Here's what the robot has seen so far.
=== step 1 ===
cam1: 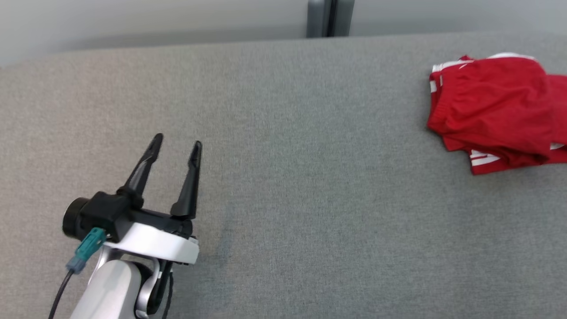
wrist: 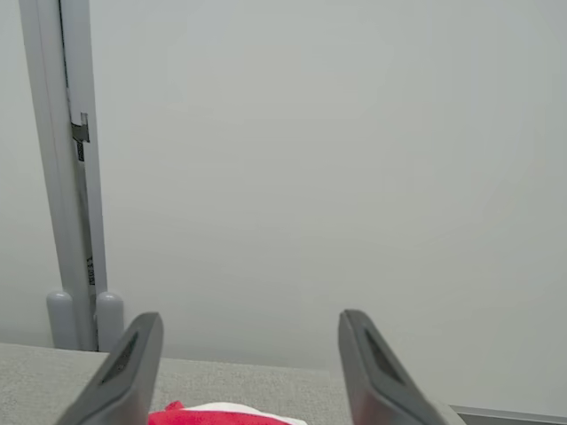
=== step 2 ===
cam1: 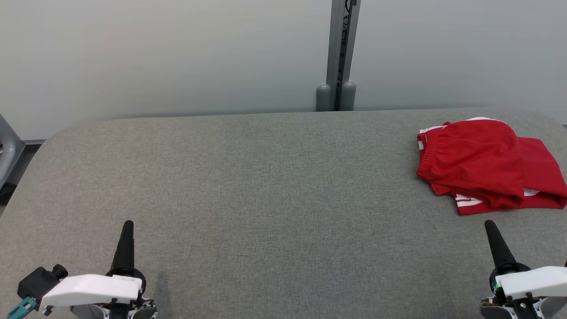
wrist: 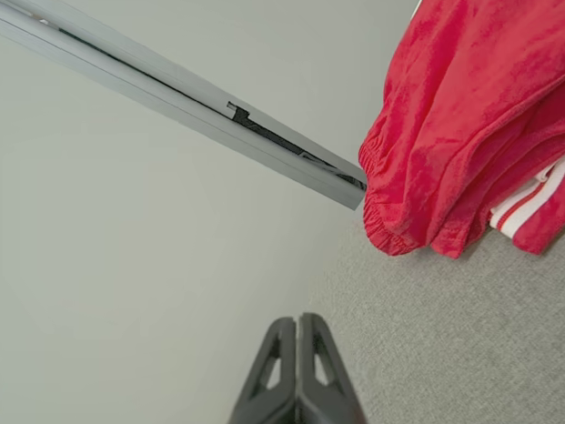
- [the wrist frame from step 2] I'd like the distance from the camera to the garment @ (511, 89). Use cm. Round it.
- From the lens, the garment @ (511, 89) is about 20 cm away.
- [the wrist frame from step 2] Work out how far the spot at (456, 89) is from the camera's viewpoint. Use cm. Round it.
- The depth of the spot at (456, 89) is 23 cm.
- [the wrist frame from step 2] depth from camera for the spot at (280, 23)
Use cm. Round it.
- Judging by eye, the spot at (280, 23) is 67 cm from the camera.
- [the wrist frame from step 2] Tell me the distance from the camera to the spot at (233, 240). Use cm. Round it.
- The distance between the lens and the spot at (233, 240) is 77 cm.
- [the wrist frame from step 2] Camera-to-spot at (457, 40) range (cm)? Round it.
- The camera's distance to the spot at (457, 40) comes out to 26 cm.
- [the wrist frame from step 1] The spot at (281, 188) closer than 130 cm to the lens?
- yep
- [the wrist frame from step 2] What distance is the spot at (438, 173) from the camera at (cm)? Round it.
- The spot at (438, 173) appears at a camera distance of 23 cm.
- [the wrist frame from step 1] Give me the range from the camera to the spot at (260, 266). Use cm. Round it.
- Relative to the camera, the spot at (260, 266) sits at a depth of 65 cm.
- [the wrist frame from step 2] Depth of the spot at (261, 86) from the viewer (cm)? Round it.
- From the lens, the spot at (261, 86) is about 69 cm away.
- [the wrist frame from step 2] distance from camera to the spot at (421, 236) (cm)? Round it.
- Along the camera's viewing axis, the spot at (421, 236) is 25 cm out.
